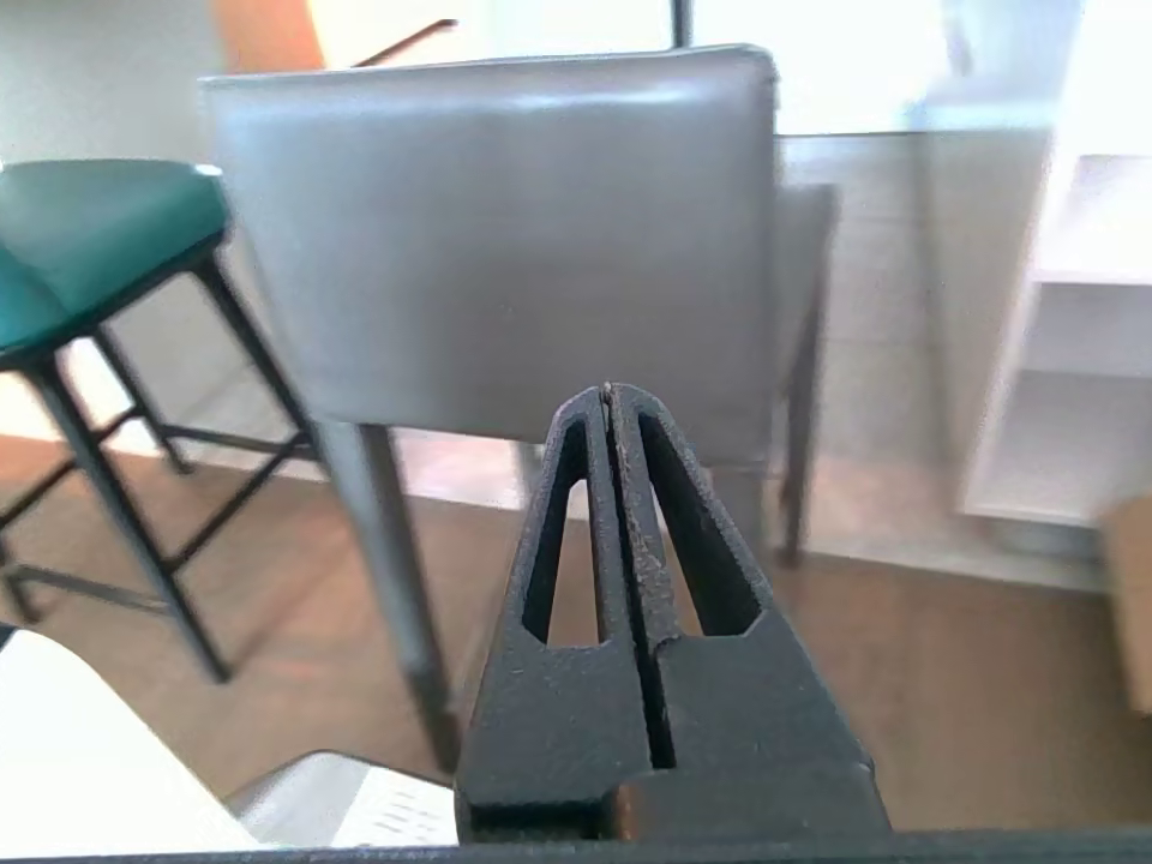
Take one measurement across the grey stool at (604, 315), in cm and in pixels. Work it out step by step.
True size ≈ 48.4 cm
Edge pixels: (319, 426), (828, 229)
Size in the image = √((828 − 319)² + (426 − 229)²) = 546 px
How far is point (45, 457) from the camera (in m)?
1.64
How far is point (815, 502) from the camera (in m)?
1.22
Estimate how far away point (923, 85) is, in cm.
228.2
